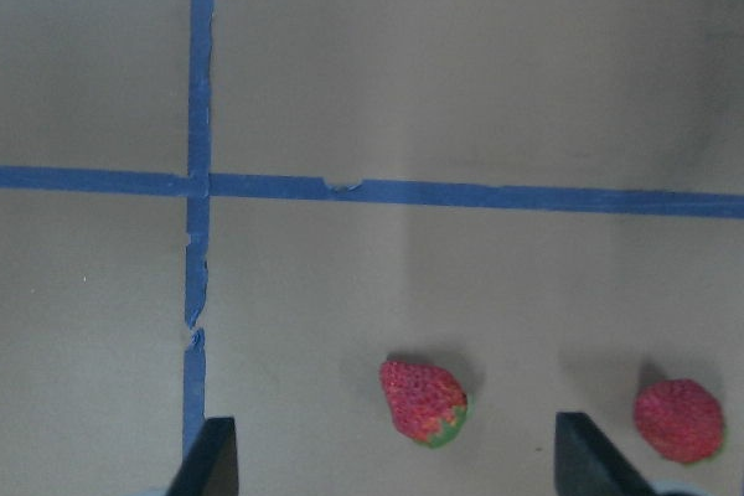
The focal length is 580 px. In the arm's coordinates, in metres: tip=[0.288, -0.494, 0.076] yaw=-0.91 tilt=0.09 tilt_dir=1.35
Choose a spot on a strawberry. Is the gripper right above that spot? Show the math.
Strawberry: pixel (425, 398)
Where the gripper would land: (391, 357)
Gap right in the image ≈ 0.014 m
Gap up in the image ≈ -0.012 m
Image right, in the arm's axes = (cos(yaw), sin(yaw)) = (cos(-0.91), sin(-0.91)) = (0.614, -0.790)
Image up, in the arm's axes = (-sin(yaw), cos(yaw)) = (0.790, 0.614)
Move = gap right · image right + gap up · image up = 0.014 · (0.614, -0.790) + (-0.012) · (0.790, 0.614) = (-0.001, -0.018) m
New position = tip + move = (0.288, -0.494) + (-0.001, -0.018) = (0.287, -0.512) m
Distance to move = √((-0.001)² + (-0.018)²) = 0.018 m
Lined up (within 0.02 m)? 0.018 < 0.02, so yes
